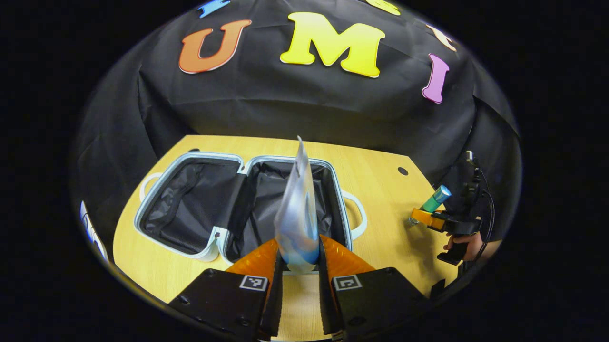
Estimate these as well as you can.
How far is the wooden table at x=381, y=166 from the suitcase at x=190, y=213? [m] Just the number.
0.650
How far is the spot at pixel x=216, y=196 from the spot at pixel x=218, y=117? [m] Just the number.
0.423
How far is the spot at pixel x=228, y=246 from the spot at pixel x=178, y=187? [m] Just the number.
0.232
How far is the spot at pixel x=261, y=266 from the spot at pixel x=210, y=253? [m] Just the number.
0.183
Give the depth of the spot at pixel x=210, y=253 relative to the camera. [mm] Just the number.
182
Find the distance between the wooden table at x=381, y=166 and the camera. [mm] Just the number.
559
